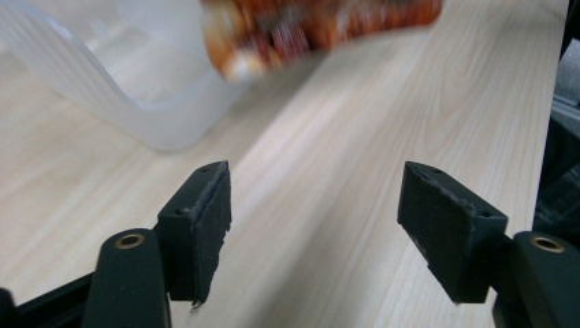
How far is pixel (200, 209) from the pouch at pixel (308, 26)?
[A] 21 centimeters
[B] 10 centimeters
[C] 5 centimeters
[B]
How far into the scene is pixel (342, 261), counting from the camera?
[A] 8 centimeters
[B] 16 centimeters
[B]
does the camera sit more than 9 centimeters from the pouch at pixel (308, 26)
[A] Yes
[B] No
[A]
